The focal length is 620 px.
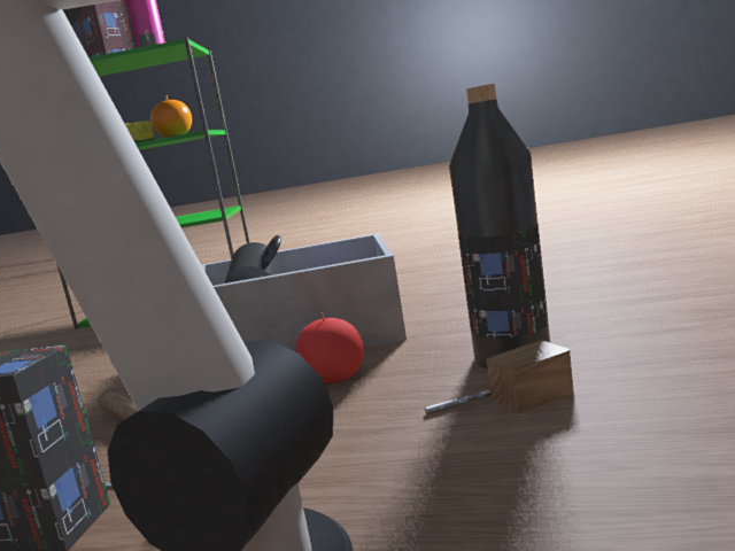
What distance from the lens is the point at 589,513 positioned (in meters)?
0.452

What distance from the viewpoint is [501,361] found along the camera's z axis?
24.64 inches

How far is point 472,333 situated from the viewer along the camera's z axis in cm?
73.6

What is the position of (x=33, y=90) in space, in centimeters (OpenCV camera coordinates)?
(-18.1, -10.1, 32.6)

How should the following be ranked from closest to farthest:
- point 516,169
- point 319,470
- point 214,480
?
point 214,480
point 319,470
point 516,169

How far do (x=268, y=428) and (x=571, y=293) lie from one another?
2.333 feet

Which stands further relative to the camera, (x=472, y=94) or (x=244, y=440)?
(x=472, y=94)

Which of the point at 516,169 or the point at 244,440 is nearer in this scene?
the point at 244,440

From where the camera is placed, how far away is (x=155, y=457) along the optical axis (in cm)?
32.9

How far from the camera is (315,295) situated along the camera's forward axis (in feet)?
2.754

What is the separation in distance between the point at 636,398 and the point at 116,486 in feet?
1.550

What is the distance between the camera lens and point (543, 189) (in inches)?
80.90

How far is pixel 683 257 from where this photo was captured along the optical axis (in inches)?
41.08

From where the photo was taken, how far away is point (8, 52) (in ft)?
1.063

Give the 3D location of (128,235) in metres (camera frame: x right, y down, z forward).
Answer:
(-0.132, -0.022, 0.335)

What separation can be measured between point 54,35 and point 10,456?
0.327 m

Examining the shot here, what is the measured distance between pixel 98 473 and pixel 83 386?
0.383 metres
